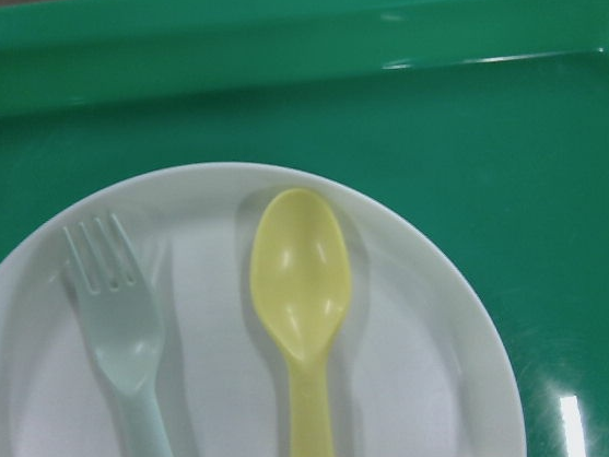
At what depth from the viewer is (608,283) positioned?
18.6cm

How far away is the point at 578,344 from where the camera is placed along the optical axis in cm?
18.4

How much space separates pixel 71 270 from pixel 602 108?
196 mm

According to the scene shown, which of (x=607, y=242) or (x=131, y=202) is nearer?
(x=131, y=202)

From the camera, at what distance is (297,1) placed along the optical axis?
0.15 metres

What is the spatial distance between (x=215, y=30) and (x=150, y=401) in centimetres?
12.0

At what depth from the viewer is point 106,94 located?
17.6 centimetres

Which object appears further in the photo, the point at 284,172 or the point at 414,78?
the point at 414,78

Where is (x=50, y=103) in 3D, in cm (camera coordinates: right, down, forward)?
(-8.9, -4.4, 17.6)

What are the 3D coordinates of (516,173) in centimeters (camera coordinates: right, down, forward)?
(7.7, -2.0, 18.6)

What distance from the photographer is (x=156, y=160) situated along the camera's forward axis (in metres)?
0.18

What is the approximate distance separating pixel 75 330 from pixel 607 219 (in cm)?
19.2

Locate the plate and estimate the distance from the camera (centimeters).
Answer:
[424,320], 17.7 centimeters

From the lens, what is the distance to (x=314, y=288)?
168 millimetres

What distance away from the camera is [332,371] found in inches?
6.96

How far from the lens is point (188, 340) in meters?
0.17

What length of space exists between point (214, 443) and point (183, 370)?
27mm
